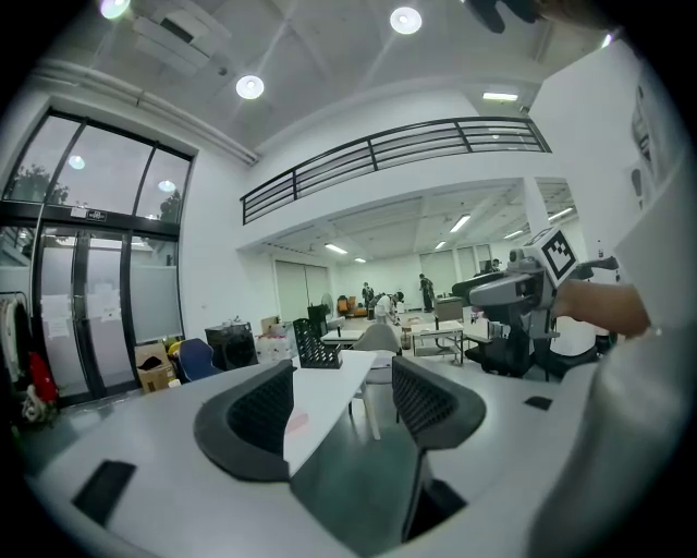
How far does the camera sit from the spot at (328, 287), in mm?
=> 7077 mm or so.
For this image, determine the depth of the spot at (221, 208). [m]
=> That's 2.953 m.
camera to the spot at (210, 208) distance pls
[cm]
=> Somewhere near 271.0 cm.
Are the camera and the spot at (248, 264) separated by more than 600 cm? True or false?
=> False.
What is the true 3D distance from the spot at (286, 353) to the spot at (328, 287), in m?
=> 4.226 m or so.
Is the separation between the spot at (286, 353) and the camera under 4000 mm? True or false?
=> True.
